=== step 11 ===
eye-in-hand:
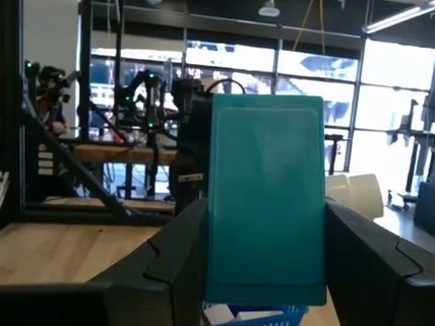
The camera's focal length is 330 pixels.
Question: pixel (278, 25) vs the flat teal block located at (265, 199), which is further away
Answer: Pixel (278, 25).

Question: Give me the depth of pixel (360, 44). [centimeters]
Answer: 422 cm.

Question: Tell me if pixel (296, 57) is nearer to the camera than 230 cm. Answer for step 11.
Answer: Nope.

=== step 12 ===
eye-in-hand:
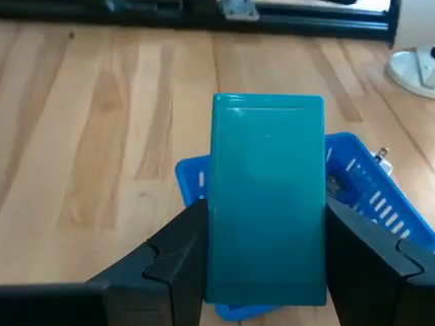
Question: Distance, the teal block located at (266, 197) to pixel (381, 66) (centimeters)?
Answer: 46 cm.

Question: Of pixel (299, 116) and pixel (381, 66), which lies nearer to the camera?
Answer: Pixel (299, 116).

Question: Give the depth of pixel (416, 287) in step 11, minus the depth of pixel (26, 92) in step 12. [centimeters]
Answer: -31 cm.

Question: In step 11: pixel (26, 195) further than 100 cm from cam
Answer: Nope.

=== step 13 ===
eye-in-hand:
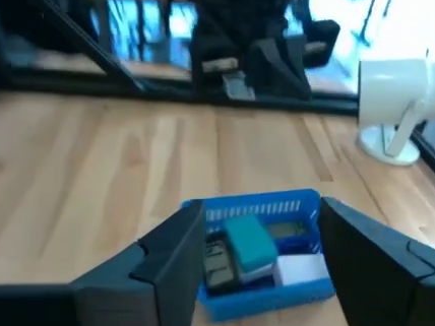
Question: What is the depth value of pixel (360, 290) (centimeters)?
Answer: 8 cm.

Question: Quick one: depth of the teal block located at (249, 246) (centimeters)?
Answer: 31 cm.

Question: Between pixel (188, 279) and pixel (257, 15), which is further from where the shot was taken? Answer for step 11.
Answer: Pixel (257, 15).

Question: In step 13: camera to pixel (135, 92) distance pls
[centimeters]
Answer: 60 cm.

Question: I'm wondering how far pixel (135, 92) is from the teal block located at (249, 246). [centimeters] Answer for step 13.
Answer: 39 cm.

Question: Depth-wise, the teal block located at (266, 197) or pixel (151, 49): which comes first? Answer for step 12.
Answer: The teal block located at (266, 197).

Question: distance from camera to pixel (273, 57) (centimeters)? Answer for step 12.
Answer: 46 cm.

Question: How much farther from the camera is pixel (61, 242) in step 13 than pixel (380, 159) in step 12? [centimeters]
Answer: 7 cm.

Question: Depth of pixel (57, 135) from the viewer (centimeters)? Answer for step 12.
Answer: 32 cm.

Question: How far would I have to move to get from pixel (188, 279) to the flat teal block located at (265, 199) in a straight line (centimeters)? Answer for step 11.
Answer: 4 cm.

